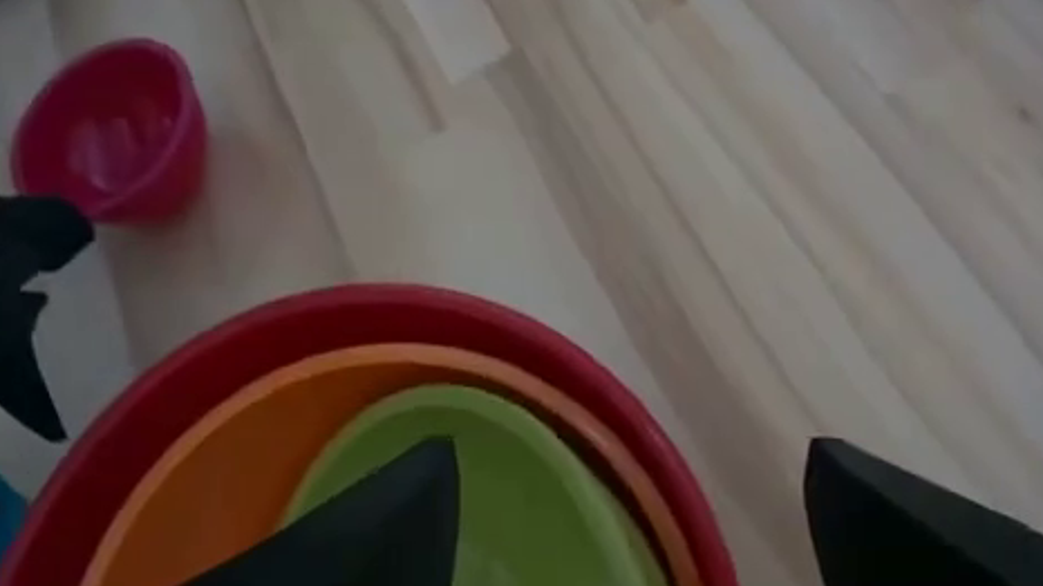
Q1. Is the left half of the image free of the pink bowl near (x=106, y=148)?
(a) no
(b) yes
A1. (a)

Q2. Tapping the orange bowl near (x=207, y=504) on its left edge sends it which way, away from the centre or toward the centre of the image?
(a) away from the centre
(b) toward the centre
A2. (b)

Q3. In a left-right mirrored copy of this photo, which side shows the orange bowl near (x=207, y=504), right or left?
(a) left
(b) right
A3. (b)

